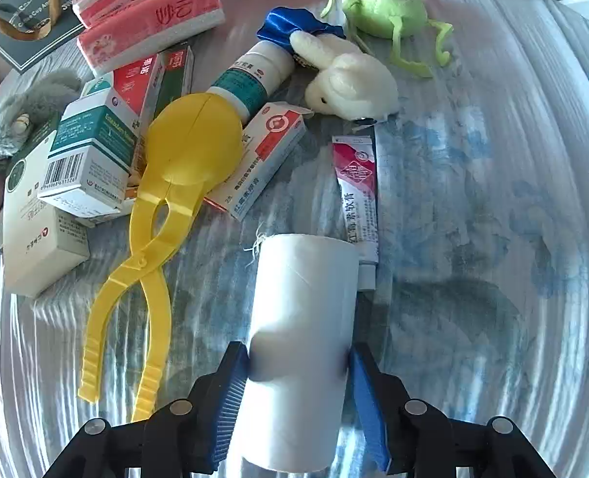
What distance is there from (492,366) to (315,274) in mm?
119

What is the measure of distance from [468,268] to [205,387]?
139 millimetres

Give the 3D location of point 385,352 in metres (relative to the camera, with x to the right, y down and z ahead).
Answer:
(0.046, 0.056, 0.136)

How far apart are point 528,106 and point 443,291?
0.16 meters

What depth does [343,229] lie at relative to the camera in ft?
0.49

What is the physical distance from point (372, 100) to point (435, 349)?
139 millimetres

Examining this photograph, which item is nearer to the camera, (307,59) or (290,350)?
(290,350)

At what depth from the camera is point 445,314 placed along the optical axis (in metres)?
0.14

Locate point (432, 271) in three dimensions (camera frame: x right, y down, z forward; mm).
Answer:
(71, 16, 142)

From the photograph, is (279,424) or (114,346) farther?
(114,346)

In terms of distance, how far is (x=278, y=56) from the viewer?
16.0 centimetres

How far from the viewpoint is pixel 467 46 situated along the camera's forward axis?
17.1 centimetres

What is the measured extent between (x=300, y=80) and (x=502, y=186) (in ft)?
0.47

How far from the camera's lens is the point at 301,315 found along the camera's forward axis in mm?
103

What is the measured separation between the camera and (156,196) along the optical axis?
13.7 centimetres

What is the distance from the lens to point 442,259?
14.2 centimetres

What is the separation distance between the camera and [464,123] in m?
0.16

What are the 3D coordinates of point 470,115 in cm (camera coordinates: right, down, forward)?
(11.4, -8.4, 15.9)

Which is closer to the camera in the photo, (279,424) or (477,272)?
(279,424)

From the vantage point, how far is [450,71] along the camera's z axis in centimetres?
16.9

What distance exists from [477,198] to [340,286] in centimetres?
10.4
